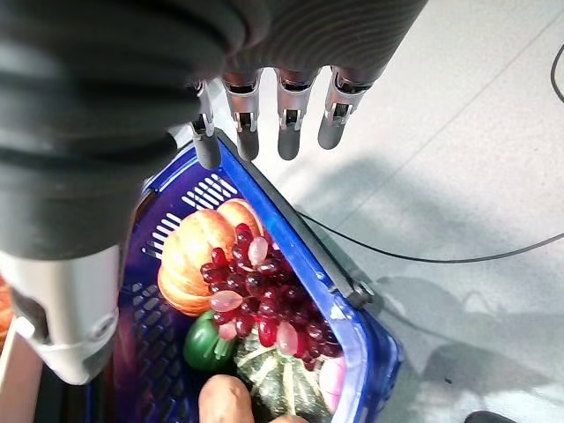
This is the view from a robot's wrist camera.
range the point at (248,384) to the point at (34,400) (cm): 23.5
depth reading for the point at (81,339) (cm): 6.8
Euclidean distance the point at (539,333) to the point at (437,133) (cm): 47.0
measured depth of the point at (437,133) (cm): 68.9
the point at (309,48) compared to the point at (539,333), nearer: point at (309,48)
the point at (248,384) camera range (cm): 38.5
